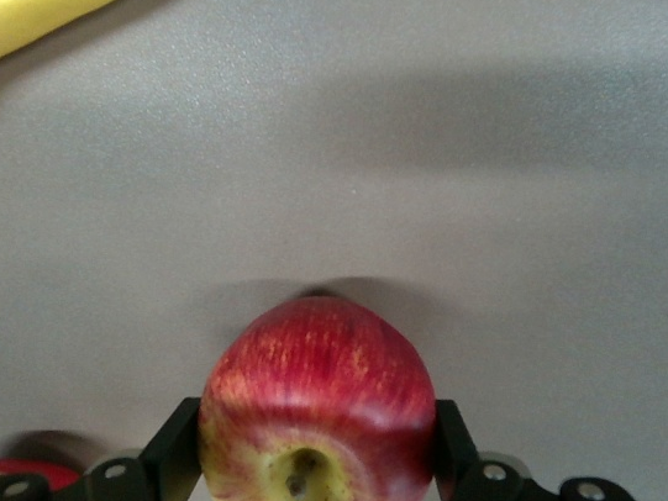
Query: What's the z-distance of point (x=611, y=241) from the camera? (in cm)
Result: 16.4
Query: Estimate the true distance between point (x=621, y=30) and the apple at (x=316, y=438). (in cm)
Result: 15.1
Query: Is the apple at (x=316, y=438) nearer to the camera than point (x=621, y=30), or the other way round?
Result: apple at (x=316, y=438)
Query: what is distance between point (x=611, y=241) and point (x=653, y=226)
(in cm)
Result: 1.4
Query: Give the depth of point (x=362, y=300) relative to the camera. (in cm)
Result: 18.0
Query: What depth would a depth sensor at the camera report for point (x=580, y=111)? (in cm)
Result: 15.3
